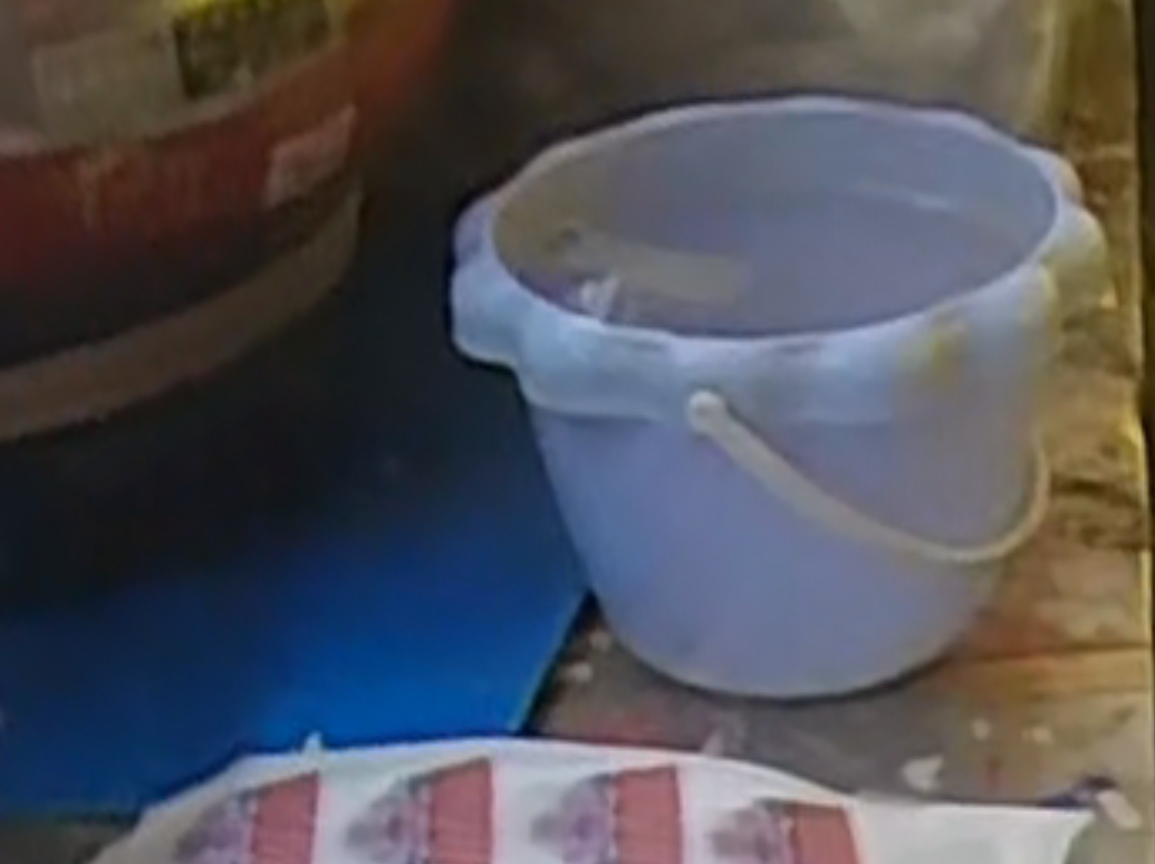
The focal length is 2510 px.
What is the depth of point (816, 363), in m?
0.589
